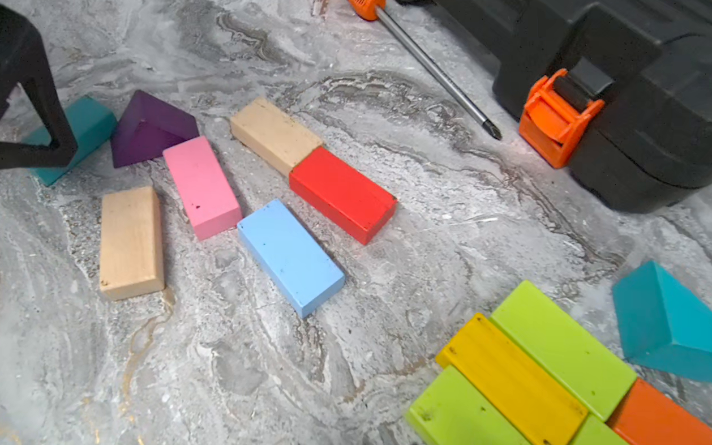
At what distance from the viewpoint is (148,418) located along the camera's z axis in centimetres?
15.8

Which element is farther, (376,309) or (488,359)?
(376,309)

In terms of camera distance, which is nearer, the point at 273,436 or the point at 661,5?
the point at 273,436

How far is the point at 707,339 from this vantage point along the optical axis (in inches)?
7.17

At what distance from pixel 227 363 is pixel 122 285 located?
65 millimetres

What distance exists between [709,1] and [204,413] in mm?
327

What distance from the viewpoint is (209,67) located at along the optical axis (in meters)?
0.294

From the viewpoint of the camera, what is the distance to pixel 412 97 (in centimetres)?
29.9

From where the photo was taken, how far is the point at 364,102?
29.0 centimetres

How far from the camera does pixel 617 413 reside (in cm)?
17.5

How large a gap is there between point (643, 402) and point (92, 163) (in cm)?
32.2

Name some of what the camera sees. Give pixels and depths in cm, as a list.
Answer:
- pink brick (201, 186): 21.6 cm

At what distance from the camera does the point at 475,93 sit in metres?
0.307

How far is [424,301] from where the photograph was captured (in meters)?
0.208

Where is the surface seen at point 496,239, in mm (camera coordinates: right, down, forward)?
(81, 10, 236)

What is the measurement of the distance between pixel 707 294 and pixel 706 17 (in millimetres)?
134

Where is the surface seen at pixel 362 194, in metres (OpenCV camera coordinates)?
(0.002, -0.014, 0.225)

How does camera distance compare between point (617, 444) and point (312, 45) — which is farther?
point (312, 45)
